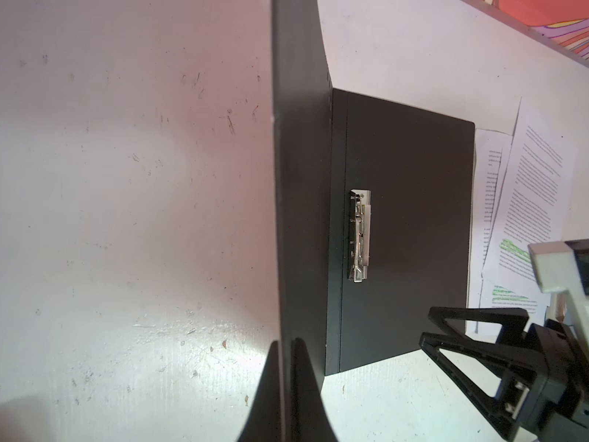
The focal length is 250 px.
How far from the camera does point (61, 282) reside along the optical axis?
18.0 centimetres

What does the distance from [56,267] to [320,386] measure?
10.77 inches

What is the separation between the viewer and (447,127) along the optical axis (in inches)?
14.17

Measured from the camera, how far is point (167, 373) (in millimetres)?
218

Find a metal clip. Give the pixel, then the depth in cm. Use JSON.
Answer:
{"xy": [359, 235], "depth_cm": 29.6}

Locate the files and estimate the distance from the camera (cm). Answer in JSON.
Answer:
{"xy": [533, 183], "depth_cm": 47.1}

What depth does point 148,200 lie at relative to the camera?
204 mm

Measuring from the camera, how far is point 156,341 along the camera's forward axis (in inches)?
8.37

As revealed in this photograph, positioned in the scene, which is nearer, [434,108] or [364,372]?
[364,372]

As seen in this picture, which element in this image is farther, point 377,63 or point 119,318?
point 377,63

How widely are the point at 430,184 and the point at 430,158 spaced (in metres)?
0.033

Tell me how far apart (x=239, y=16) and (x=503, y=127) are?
439 millimetres

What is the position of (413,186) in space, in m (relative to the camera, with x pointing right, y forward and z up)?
(0.155, 0.336, 0.043)

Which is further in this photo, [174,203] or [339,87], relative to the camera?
[339,87]

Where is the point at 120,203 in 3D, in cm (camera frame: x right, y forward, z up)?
(-14.4, 19.5, 1.3)

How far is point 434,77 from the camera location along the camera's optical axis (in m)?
0.345

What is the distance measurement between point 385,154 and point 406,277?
0.505 ft

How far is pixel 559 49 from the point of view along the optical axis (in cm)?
50.4

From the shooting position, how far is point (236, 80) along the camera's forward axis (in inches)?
9.05
